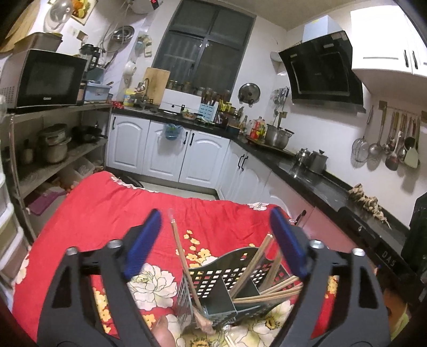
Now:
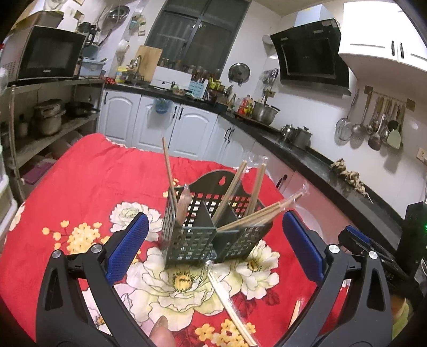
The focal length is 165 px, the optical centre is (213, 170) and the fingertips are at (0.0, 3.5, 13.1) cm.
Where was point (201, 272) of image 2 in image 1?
[219, 337]
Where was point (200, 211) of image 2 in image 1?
[217, 286]
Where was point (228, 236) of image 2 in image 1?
[248, 311]
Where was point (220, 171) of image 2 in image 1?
[242, 249]
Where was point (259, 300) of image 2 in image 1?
out of view
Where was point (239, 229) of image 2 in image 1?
[260, 305]
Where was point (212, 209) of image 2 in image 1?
[231, 279]
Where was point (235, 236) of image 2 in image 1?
[255, 309]
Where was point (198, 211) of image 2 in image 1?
[215, 284]
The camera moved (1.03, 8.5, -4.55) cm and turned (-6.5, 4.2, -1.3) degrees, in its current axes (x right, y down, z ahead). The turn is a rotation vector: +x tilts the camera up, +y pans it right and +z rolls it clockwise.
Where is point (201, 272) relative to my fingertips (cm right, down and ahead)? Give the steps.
Match in image 1: (219, 337)
Lens distortion: too large to triangulate
Depth ≈ 24.5 cm
Right of the camera ≈ -2.0 cm
Down from the camera ≈ 17.8 cm
Offset = (right, down, depth) − fingertips = (-2.0, 17.8, 24.5) − (0.0, 3.5, 13.1) = (-2.0, 14.3, 11.4) cm
Would the fingertips close on that exact spot? no
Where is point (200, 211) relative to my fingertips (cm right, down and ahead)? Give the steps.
Match in image 1: (217, 286)
Lens distortion: too large to triangulate
Depth ≈ 27.6 cm
Right of the camera ≈ -2.3 cm
Down from the camera ≈ 7.2 cm
Offset = (right, down, depth) − fingertips = (-2.3, 7.2, 27.6) − (0.0, 3.5, 13.1) = (-2.3, 3.7, 14.5) cm
Would the fingertips close on that exact spot? no
